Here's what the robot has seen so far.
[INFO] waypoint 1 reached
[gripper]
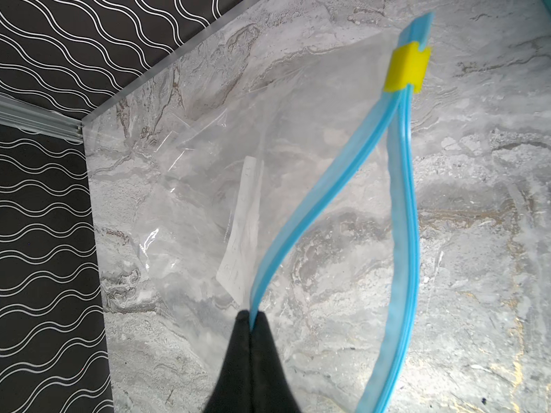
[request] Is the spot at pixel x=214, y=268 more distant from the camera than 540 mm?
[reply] No
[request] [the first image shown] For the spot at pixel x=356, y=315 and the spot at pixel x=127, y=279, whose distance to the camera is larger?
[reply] The spot at pixel x=127, y=279
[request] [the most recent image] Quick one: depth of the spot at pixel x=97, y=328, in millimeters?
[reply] 448 mm
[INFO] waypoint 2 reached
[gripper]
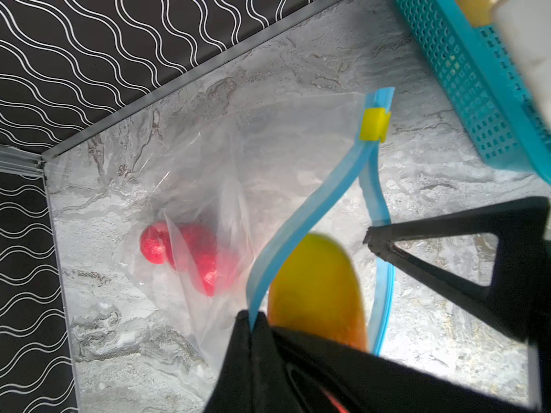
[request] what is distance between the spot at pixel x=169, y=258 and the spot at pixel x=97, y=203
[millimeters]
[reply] 183 mm
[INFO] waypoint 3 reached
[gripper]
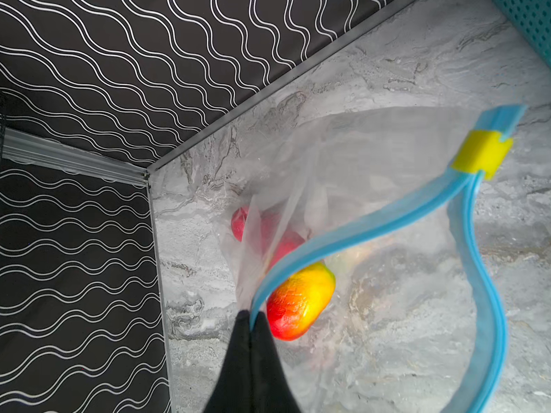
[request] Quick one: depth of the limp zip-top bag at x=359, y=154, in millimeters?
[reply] 356 mm
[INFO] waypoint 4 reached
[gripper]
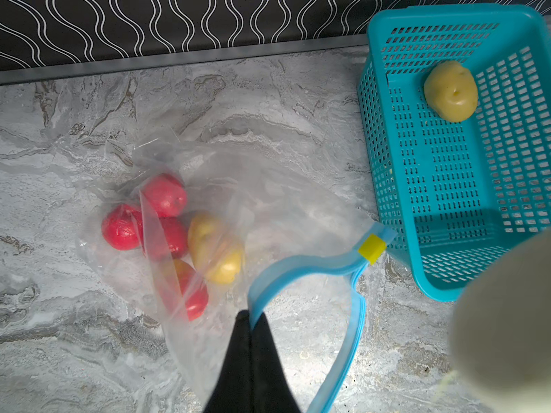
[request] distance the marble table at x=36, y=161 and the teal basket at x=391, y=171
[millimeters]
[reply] 519 mm
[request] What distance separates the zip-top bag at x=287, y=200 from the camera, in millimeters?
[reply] 374 mm
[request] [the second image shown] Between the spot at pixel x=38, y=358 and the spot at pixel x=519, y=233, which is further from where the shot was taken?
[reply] The spot at pixel x=38, y=358
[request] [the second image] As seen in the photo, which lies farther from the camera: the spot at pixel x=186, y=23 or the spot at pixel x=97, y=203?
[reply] The spot at pixel x=97, y=203
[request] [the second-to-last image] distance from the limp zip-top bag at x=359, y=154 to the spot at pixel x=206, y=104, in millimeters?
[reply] 315 mm
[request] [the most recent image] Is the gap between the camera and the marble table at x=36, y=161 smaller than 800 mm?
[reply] Yes
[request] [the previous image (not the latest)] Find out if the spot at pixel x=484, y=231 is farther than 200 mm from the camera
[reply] Yes
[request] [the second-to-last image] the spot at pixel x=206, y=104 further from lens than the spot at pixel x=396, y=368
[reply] Yes
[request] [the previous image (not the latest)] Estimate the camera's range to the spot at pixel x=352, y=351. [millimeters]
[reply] 334 mm
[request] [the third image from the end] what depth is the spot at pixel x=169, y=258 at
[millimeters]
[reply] 344 mm
